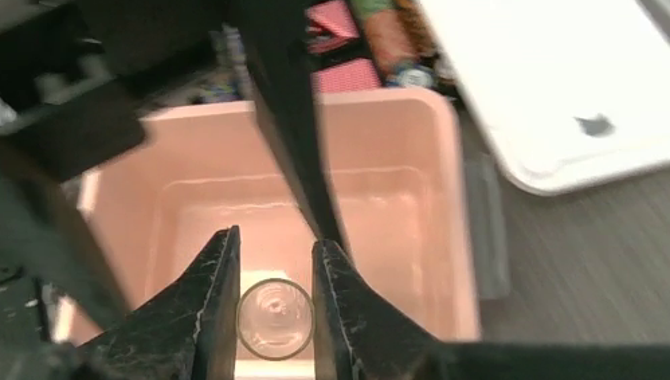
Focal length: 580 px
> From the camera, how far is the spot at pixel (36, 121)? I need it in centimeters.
About 17.2 cm.
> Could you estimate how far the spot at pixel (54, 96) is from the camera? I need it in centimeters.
Its depth is about 17.2 cm.
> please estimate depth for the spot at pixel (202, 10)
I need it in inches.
About 6.5 in from the camera.
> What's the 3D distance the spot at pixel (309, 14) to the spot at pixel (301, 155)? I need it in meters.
~0.043 m
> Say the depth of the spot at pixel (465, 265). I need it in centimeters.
Close to 38.6 cm.
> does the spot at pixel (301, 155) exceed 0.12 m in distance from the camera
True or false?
true
